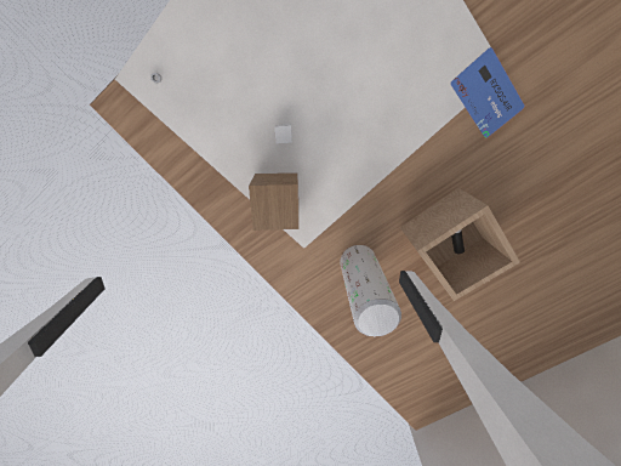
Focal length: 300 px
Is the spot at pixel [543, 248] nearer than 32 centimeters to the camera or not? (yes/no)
No
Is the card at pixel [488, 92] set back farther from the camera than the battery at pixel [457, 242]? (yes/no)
No
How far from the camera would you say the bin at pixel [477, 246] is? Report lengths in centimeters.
Around 44 centimeters
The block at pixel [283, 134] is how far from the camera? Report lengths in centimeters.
Around 35 centimeters
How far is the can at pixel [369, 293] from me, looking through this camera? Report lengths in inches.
Around 13 inches
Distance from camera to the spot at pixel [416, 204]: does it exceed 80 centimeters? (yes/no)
No
